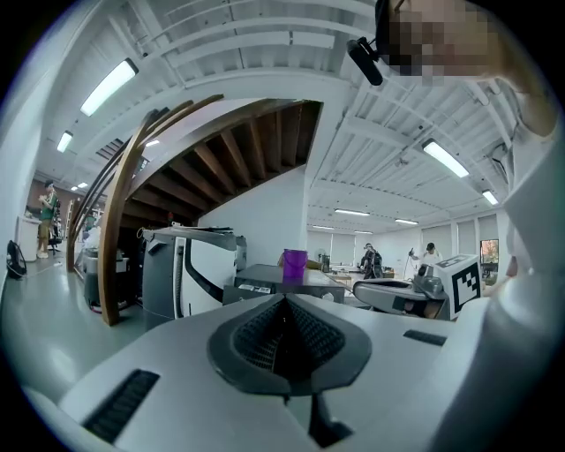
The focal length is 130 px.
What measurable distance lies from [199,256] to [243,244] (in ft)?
3.076

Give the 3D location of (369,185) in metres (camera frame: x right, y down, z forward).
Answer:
(2.062, -0.947, 2.722)

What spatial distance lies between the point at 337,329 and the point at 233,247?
1.049 meters

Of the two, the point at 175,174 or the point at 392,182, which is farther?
the point at 392,182

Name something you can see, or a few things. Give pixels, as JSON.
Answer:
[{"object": "wooden staircase", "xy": [132, 204]}]

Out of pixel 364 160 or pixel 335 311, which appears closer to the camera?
pixel 335 311

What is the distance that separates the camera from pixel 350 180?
2.682 meters

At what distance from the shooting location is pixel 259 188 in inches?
84.78

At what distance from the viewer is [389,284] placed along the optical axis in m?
0.174

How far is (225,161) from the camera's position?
143.8 centimetres

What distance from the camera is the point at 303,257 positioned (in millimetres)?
820

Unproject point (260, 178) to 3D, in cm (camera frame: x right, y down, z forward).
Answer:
(-34.2, -79.0, 212.9)

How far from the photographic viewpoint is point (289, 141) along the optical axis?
5.288ft

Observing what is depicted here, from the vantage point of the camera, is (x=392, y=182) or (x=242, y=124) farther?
(x=392, y=182)

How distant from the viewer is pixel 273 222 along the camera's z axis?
2091 mm

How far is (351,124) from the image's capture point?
3.939 ft

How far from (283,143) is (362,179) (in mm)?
1943

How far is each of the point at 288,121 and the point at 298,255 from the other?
4.751ft
